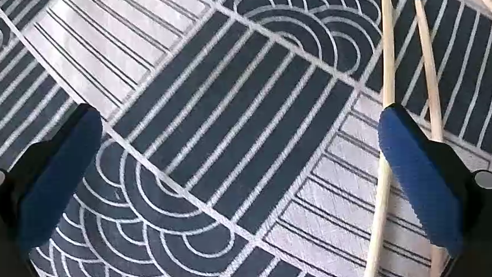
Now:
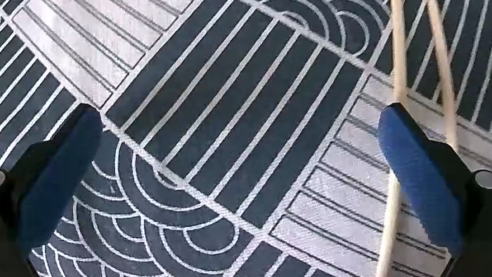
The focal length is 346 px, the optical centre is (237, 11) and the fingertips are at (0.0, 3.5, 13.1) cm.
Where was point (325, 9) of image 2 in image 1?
[319, 30]
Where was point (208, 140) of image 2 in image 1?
[207, 152]
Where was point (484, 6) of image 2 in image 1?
[474, 25]
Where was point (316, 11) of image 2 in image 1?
[311, 32]
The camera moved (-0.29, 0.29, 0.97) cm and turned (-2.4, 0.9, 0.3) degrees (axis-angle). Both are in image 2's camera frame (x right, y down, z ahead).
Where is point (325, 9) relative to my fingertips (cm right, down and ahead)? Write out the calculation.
In image 1: (319, 30)
Lens distortion: small
With the camera's turn undone = (319, 30) rotated by (2.4, -0.9, -0.3) degrees = (313, 15)
Parallax in x = 313 − 325 = -12 px
Pixels from centre = 313 − 237 = 76 px
Depth = (focal length × move right − pixels from centre × move ahead) / parallax = (346 × (-0.29) − 76 × 0.97) / (-12) = (-100.34 − 73.72) / (-12) = -174.06 / (-12) = 14.5 cm
Right of the camera = (x − centre x) × depth / focal length = (325 − 237) × 14.5 / 346 = 3.7 cm
Down from the camera = (y − centre y) × depth / focal length = (9 − 11) × 14.5 / 346 = -0.1 cm
From the fingertips = (right, down, depth) − fingertips = (3.7, -0.1, 14.5) − (0.0, 3.5, 13.1) = (3.7, -3.6, 1.4) cm
Would closing now pinch that exact spot? no
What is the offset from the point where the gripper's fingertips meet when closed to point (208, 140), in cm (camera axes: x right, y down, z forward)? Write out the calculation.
In image 1: (207, 152)
Lens distortion: small
With the camera's turn undone = (207, 152) rotated by (2.4, -0.9, -0.3) degrees = (203, 136)
Parallax in x = 203 − 208 = -5 px, too small to triangulate
Depth ≈ 11.8 cm
Right of the camera ≈ -1.0 cm
Down from the camera ≈ 4.6 cm
From the fingertips = (right, down, depth) − fingertips = (-1.0, 4.6, 11.8) − (0.0, 3.5, 13.1) = (-1.0, 1.1, -1.3) cm
Would closing now pinch that exact spot? yes
